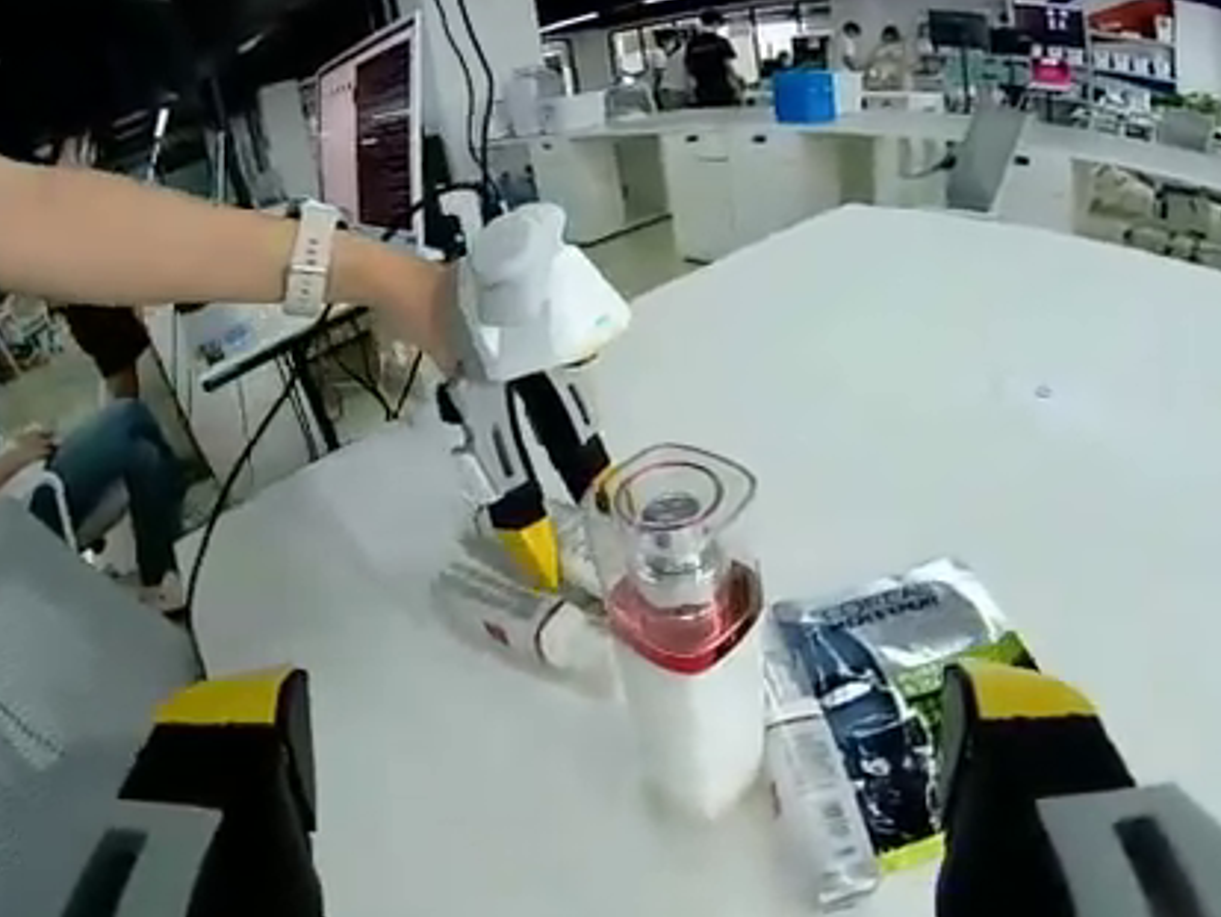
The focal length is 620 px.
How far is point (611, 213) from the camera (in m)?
3.812
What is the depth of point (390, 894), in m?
0.186
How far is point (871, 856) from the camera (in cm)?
16.2
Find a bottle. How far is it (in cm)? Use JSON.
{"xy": [682, 588], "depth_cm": 15.6}
